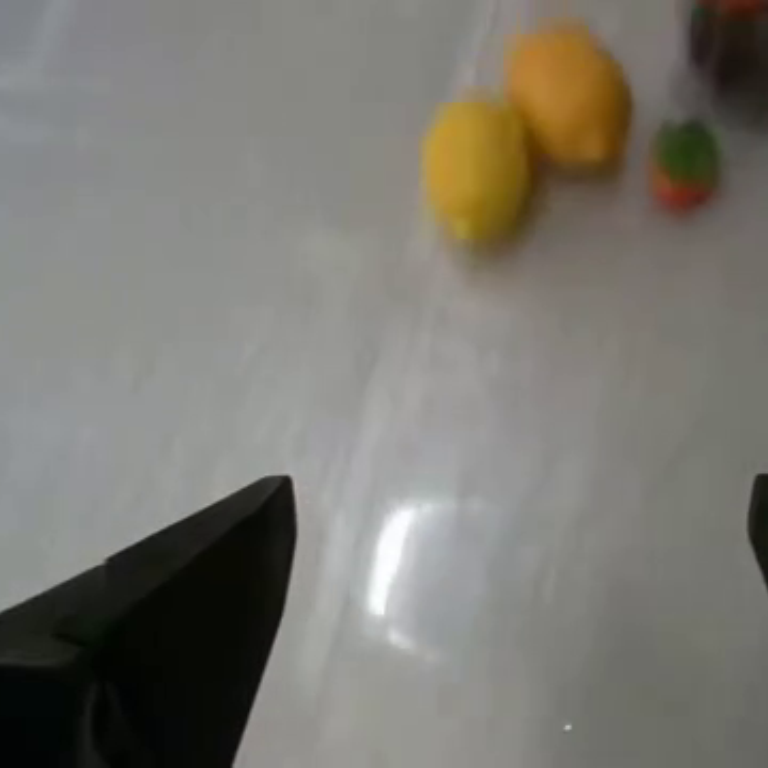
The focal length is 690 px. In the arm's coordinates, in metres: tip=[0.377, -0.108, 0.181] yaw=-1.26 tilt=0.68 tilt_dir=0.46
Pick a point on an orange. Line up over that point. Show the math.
Orange: pixel (570, 94)
Going straight down, the gripper lands at: (540, 579)
Error right in the picture ≈ 0.021 m
Error up in the picture ≈ 0.193 m
Picture right, in the arm's axes = (cos(yaw), sin(yaw)) = (cos(-1.26), sin(-1.26)) = (0.306, -0.952)
Picture up, in the arm's axes = (-sin(yaw), cos(yaw)) = (0.952, 0.306)
Move = error right × picture right + error up × picture up = 0.021 × (0.306, -0.952) + 0.193 × (0.952, 0.306) = (0.190, 0.039) m
Goal = tip + move = (0.377, -0.108) + (0.190, 0.039) = (0.567, -0.069) m
Distance to move = √(0.190² + 0.039²) = 0.194 m
Lined up already (within 0.02 m)? 0.194 ≥ 0.02, so no
